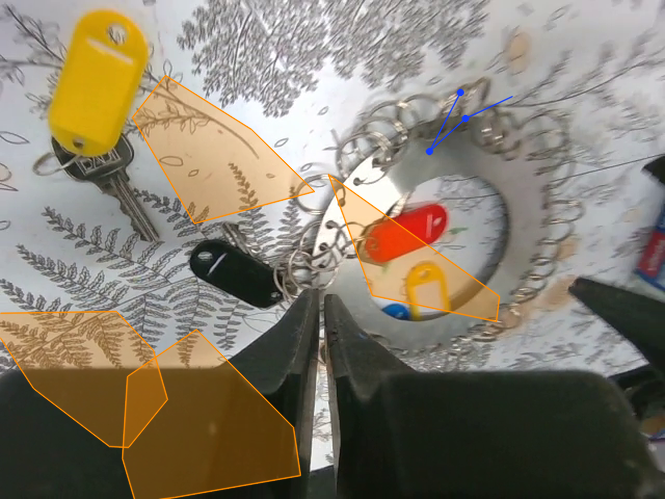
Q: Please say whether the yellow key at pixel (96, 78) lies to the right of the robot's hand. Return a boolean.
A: False
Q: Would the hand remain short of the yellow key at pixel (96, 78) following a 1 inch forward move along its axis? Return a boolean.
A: True
